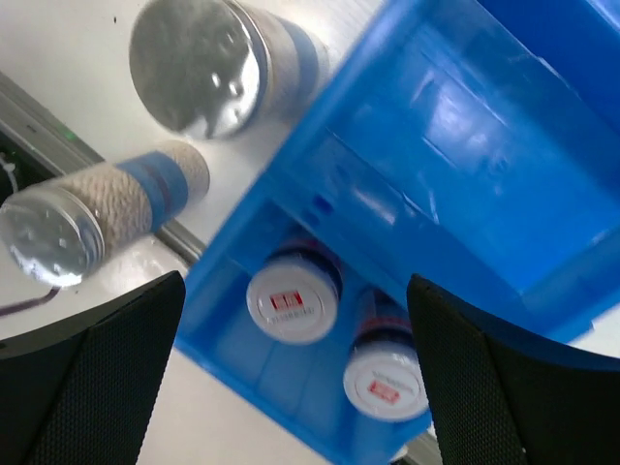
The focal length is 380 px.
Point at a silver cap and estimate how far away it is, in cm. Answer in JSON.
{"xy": [50, 232], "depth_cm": 20.3}
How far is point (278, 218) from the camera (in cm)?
27.7
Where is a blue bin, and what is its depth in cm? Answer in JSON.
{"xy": [449, 162], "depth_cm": 28.1}
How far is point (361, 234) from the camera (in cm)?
20.4
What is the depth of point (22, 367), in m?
0.07
